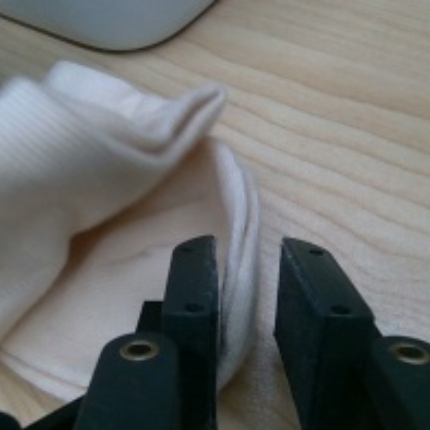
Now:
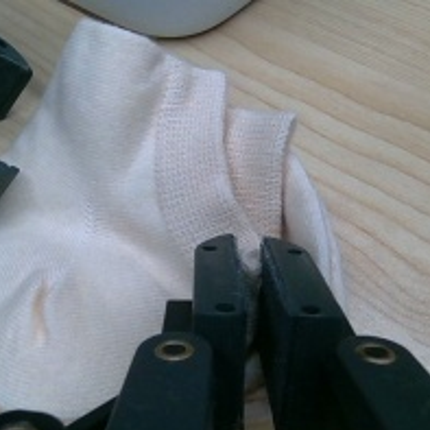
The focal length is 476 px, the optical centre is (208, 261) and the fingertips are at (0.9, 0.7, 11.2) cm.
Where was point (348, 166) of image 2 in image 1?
[306, 154]
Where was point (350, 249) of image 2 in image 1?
[308, 235]
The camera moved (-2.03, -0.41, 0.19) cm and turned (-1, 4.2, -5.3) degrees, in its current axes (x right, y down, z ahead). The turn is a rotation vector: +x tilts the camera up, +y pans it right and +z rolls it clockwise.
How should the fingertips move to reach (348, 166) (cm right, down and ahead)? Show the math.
Same point in image 1: (306, 154)
Lens distortion: small
Corrected for the turn = (306, 154) rotated by (1, -4.2, 5.3) degrees = (280, 155)
Parallax in x = 280 - 348 = -68 px
Pixels from centre = 280 - 208 = 72 px
Depth = (focal length * move right - pixels from centre * move ahead) / parallax = (476 * (-2.03) - 72 * 0.19) / (-68) = (-966.28 - 13.68) / (-68) = -979.96 / (-68) = 14.4 cm
Right of the camera = (x - centre x) * depth / focal length = (348 - 208) * 14.4 / 476 = 4.2 cm
Down from the camera = (y - centre y) * depth / focal length = (166 - 261) * 14.4 / 476 = -2.9 cm
From the fingertips = (right, down, depth) - fingertips = (4.2, -2.9, 14.4) - (0.9, 0.7, 11.2) = (3.3, -3.6, 3.2) cm
Would the fingertips close on that exact spot? no
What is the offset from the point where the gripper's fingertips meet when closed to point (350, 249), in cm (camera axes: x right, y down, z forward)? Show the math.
Same point in image 1: (308, 235)
Lens distortion: small
Corrected for the turn = (308, 235) rotated by (1, -4.2, 5.3) degrees = (275, 235)
Parallax in x = 275 - 350 = -75 px
Pixels from centre = 275 - 208 = 67 px
Depth = (focal length * move right - pixels from centre * move ahead) / parallax = (476 * (-2.03) - 67 * 0.19) / (-75) = (-966.28 - 12.73) / (-75) = -979.01 / (-75) = 13.1 cm
Right of the camera = (x - centre x) * depth / focal length = (350 - 208) * 13.1 / 476 = 3.9 cm
Down from the camera = (y - centre y) * depth / focal length = (249 - 261) * 13.1 / 476 = -0.3 cm
From the fingertips = (right, down, depth) - fingertips = (3.9, -0.3, 13.1) - (0.9, 0.7, 11.2) = (3.0, -1.0, 1.9) cm
Would the fingertips close on that exact spot? no
